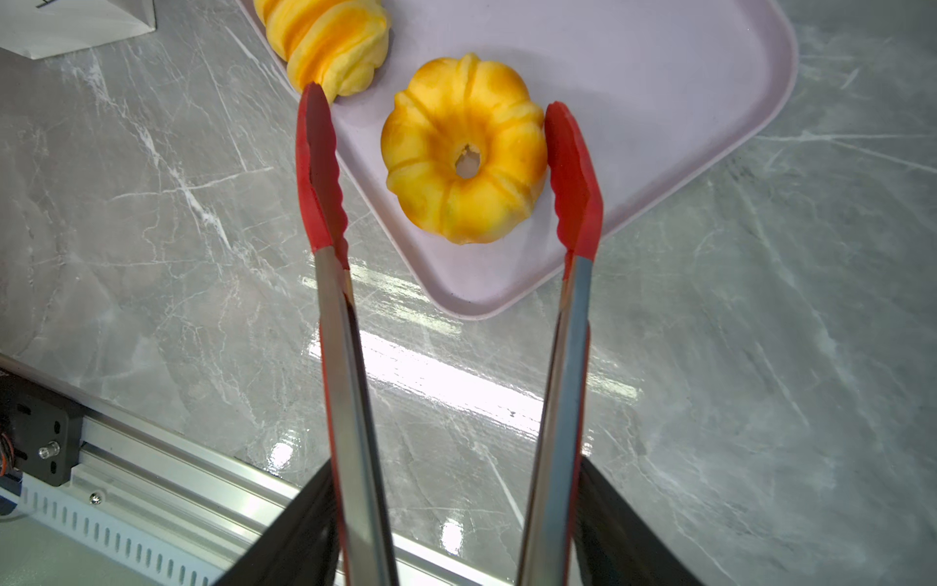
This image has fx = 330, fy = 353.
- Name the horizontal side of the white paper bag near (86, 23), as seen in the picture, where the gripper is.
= right
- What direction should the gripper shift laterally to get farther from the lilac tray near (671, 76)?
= left
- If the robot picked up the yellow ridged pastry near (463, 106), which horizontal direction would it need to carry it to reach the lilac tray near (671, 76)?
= right
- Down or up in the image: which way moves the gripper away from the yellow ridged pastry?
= down
